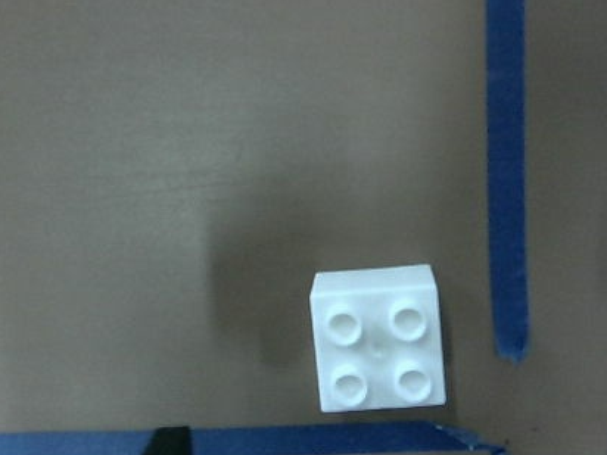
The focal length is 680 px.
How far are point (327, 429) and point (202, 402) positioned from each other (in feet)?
0.121

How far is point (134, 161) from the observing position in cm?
18.7

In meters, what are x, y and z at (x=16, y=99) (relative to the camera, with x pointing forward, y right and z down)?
(0.186, -0.076, -0.034)

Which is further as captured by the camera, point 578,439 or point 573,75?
point 578,439

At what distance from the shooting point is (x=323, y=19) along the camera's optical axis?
0.571 feet

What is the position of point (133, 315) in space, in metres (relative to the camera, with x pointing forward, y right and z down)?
(0.198, -0.048, 0.025)

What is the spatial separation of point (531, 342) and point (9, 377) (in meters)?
0.149

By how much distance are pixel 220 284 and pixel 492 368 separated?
80mm

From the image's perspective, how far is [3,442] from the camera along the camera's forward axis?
0.210 metres

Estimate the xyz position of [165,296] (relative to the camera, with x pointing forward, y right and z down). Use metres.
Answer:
(0.196, -0.038, 0.019)

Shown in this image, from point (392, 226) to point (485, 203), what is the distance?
0.026 metres

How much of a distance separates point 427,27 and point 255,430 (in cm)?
12.3

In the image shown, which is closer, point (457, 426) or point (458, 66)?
point (458, 66)

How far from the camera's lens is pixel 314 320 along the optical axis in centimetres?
17.7

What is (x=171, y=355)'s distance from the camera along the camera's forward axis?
0.200 metres

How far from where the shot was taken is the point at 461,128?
177 mm

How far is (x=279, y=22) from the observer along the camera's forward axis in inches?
6.90

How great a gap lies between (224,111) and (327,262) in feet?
0.163

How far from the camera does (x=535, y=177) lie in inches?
7.02

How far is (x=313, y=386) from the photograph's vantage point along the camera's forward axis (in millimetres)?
199

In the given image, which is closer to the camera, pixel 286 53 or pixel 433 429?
pixel 286 53
